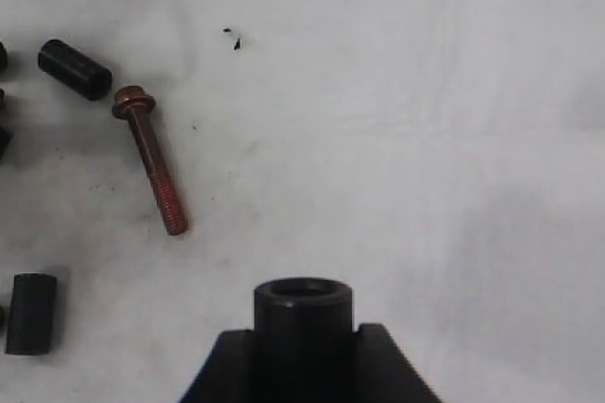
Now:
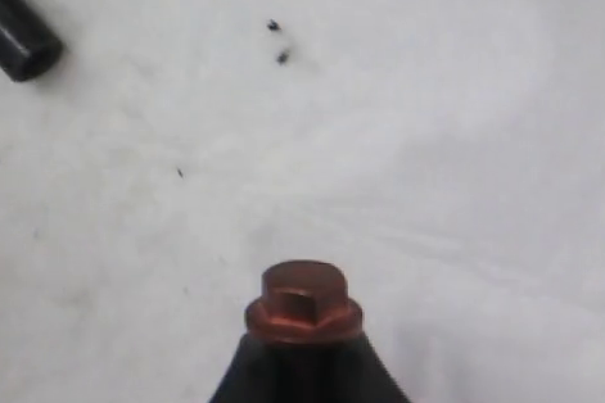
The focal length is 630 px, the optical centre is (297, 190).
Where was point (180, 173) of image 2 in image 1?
[194, 128]
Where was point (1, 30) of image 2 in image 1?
[76, 69]
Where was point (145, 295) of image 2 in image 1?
[187, 208]
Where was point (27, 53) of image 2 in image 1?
[92, 77]
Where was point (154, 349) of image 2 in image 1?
[199, 240]
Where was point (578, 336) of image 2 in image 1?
[480, 151]
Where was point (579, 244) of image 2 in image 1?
[461, 93]
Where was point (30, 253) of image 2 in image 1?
[111, 202]
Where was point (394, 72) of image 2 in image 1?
[313, 31]
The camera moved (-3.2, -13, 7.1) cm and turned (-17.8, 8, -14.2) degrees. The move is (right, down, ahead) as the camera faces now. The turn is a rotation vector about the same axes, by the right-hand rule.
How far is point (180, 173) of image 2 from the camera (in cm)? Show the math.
Same point in image 1: (194, 128)
Lens distortion: small
With the camera's turn undone = (194, 128) rotated by (17.8, -8, 14.2) degrees = (134, -126)
Shift in y = -126 - 173 = -299 px
Pixels from centre = -126 - 190 = -316 px
Depth = (focal length * move down - pixels from centre * move ahead) / shift = (630 * (-13) - (-316) * 7.1) / (-299) = (-8190 - (-2243.6)) / (-299) = -5946.4 / (-299) = 19.9 cm
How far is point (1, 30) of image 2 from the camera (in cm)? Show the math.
Same point in image 1: (76, 69)
Lens distortion: small
With the camera's turn undone = (76, 69) rotated by (17.8, -8, 14.2) degrees = (5, -246)
Shift in y = -246 - 30 = -276 px
Pixels from centre = -246 - 190 = -436 px
Depth = (focal length * move down - pixels from centre * move ahead) / shift = (630 * (-13) - (-436) * 7.1) / (-276) = (-8190 - (-3095.6)) / (-276) = -5094.4 / (-276) = 18.5 cm
